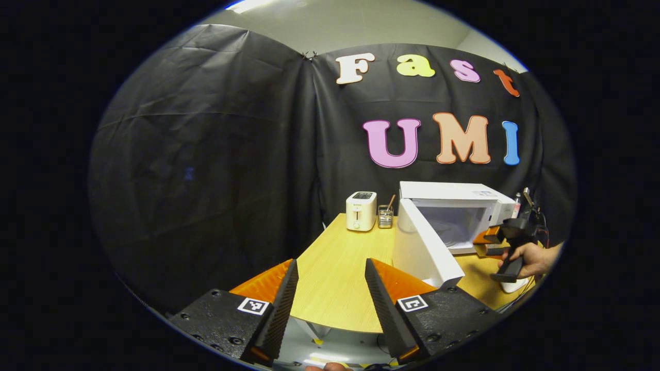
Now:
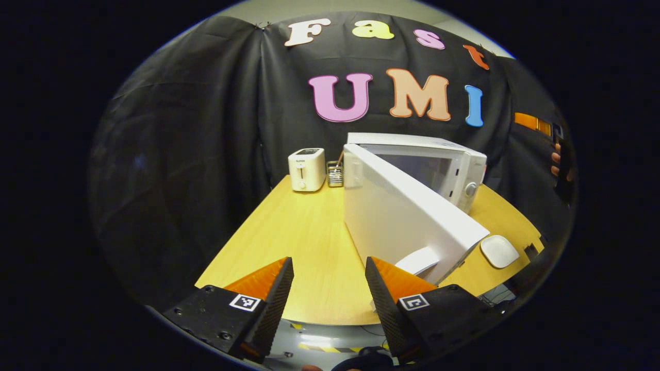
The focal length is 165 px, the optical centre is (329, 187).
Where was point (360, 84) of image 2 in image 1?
[410, 130]
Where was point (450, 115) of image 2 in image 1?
[490, 157]
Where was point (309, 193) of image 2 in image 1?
[361, 232]
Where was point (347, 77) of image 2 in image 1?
[398, 123]
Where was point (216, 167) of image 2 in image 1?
[279, 201]
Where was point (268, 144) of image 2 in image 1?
[325, 184]
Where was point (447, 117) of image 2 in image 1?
[487, 160]
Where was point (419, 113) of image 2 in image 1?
[463, 158]
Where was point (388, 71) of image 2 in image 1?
[434, 116]
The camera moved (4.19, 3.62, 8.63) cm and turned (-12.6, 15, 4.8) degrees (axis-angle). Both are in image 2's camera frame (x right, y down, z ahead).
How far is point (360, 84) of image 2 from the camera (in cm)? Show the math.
Same point in image 1: (410, 130)
Lens distortion: too large to triangulate
Estimated depth ≈ 62.7 cm
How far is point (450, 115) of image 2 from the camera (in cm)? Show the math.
Same point in image 1: (490, 157)
Lens distortion: too large to triangulate
Estimated depth ≈ 58.9 cm
